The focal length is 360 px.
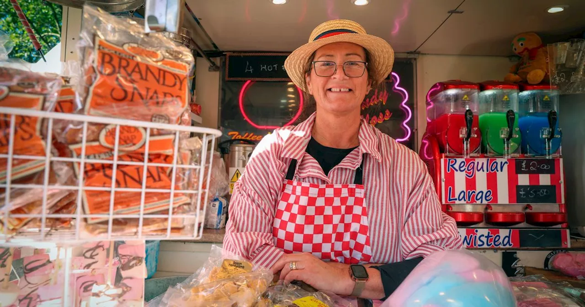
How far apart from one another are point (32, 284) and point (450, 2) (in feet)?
9.30

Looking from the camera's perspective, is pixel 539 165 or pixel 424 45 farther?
pixel 424 45

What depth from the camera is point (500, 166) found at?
2.66 meters

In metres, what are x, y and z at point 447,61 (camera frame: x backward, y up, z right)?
(-3.70, 0.95, 1.60)

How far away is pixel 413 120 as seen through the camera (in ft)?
12.0

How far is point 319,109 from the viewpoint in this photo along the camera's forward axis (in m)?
1.65

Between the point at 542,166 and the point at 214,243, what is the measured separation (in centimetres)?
251

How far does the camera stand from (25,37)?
2637 mm

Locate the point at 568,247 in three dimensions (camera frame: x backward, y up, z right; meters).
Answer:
(-2.68, -0.71, 2.06)

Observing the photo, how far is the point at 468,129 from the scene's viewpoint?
101 inches

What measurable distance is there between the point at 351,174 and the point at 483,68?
2.92 meters

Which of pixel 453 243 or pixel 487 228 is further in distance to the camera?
pixel 487 228

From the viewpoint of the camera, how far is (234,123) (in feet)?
11.9

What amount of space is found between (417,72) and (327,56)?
2.37 meters

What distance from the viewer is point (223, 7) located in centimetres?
265

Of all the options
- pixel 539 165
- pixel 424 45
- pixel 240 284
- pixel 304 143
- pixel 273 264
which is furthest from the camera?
pixel 424 45

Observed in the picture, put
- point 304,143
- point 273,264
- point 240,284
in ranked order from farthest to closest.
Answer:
point 304,143, point 273,264, point 240,284

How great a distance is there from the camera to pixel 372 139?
157cm

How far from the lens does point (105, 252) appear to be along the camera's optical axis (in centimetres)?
58

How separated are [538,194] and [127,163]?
301 cm

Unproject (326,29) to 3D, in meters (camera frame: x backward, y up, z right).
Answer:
(-1.67, 0.58, 0.16)

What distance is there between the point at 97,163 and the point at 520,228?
3023 mm

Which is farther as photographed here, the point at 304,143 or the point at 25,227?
the point at 304,143
